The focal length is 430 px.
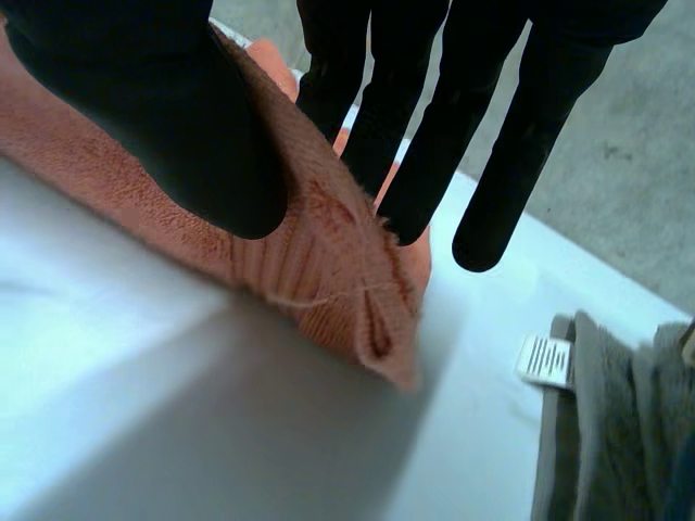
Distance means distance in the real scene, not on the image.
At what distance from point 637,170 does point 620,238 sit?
0.081 m

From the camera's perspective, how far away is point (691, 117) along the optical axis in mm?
441

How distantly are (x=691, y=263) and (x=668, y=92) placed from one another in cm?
19.5

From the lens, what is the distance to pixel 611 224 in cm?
50.8

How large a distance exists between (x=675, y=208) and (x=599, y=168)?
9.2 centimetres

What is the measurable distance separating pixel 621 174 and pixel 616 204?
3.6 centimetres

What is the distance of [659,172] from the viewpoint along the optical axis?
18.47 inches

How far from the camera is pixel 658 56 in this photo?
0.435 m

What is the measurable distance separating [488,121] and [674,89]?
187 mm

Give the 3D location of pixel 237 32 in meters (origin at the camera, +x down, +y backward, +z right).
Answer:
(-0.339, -0.640, -0.160)

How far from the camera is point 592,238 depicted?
52.2 centimetres

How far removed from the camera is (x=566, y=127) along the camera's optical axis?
49.1cm

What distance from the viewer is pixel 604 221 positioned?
511 mm

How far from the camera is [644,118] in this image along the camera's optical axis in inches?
18.01

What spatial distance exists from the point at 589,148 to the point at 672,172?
88 mm

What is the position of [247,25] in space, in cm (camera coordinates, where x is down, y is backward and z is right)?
(-34.2, -62.8, -14.3)

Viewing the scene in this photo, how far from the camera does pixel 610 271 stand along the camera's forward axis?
1.651 ft

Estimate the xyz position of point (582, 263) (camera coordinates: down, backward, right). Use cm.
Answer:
(0.7, -48.1, 27.0)
